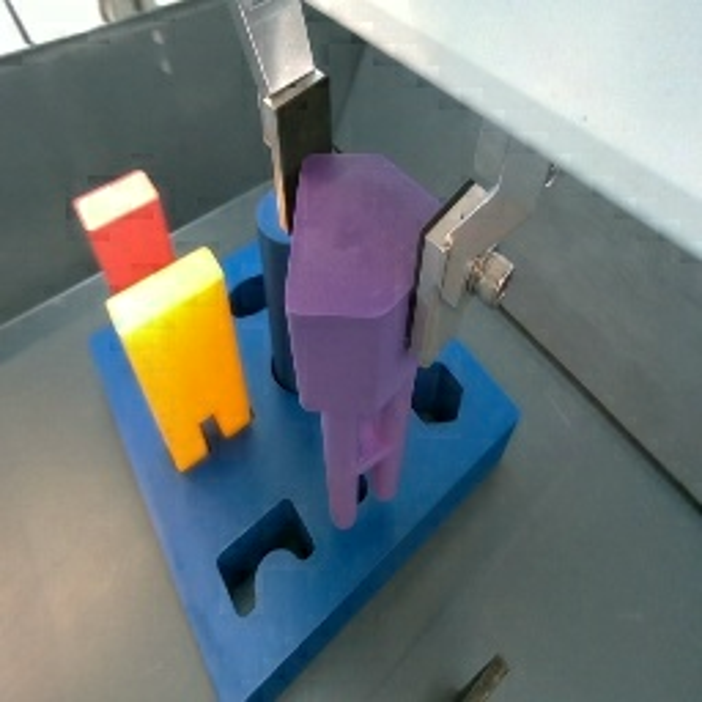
- If the yellow block at (176,333) were shoved to the left across the picture, would it head toward the middle or the edge?
= the edge
- To lose sight of the yellow block at (176,333) as quickly as possible by panning, which way should the camera go, left or right?
= right
